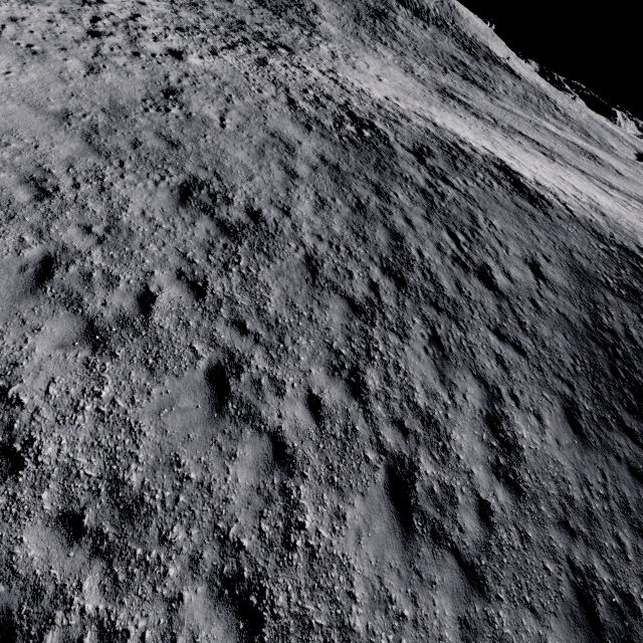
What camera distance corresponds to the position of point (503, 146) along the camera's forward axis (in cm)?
2567

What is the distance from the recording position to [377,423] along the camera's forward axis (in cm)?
691

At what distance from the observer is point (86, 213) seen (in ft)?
24.4

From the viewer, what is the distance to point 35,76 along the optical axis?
981cm

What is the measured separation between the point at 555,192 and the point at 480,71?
4690 cm

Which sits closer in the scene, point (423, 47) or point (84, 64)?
point (84, 64)

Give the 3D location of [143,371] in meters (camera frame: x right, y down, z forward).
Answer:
(-3.30, 0.92, 5.95)

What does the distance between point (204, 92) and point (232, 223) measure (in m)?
8.09

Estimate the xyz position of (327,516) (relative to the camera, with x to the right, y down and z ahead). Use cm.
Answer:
(10, 342, 562)

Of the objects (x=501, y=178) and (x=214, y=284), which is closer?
(x=214, y=284)

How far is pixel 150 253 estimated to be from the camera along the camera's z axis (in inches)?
292

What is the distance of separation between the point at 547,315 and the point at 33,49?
19485 millimetres

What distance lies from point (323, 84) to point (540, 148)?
24932 millimetres

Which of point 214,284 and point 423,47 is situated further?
point 423,47

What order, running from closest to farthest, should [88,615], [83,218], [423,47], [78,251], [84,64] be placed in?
1. [88,615]
2. [78,251]
3. [83,218]
4. [84,64]
5. [423,47]

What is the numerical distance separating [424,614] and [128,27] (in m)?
23.5

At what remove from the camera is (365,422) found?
684 cm

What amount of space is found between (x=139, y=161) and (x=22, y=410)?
23.8 feet

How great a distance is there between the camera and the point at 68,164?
26.7 feet

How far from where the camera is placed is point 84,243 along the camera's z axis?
22.9 ft

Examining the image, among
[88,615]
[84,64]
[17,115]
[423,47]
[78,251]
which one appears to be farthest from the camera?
[423,47]

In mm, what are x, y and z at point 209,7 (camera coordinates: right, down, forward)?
(-9293, -26047, 26672)

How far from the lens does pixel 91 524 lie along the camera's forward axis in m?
4.58
